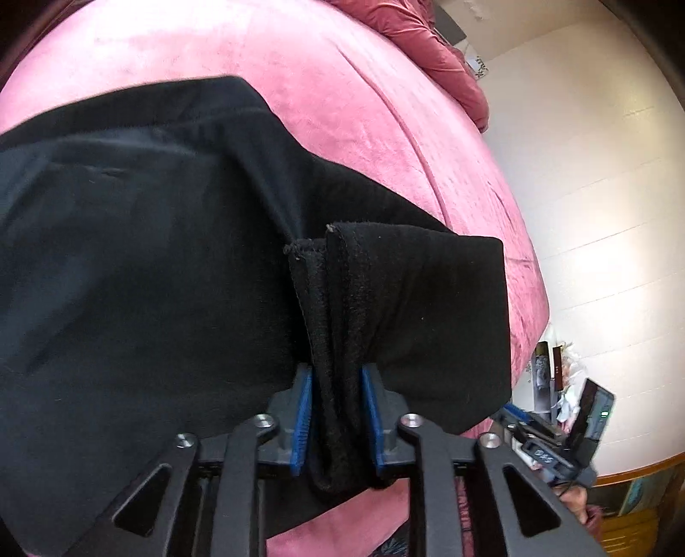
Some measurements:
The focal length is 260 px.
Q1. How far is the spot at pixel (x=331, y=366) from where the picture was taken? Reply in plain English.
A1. The camera depth at the spot at pixel (x=331, y=366) is 12 cm.

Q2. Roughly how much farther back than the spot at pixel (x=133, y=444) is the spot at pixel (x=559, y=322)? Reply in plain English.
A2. The difference in camera distance, the spot at pixel (x=559, y=322) minus the spot at pixel (x=133, y=444), is 106 cm.

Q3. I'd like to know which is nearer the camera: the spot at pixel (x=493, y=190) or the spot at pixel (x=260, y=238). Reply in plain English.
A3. For the spot at pixel (x=493, y=190) versus the spot at pixel (x=260, y=238), closer to the camera is the spot at pixel (x=260, y=238).

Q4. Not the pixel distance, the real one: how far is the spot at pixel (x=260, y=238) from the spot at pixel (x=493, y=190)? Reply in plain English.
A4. Going straight from the spot at pixel (x=260, y=238) to the spot at pixel (x=493, y=190) covers 77 cm.

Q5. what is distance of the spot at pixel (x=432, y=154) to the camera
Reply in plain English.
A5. The spot at pixel (x=432, y=154) appears at a camera distance of 35 cm.

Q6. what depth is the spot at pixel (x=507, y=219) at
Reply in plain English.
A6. The distance between the lens and the spot at pixel (x=507, y=219) is 65 cm.

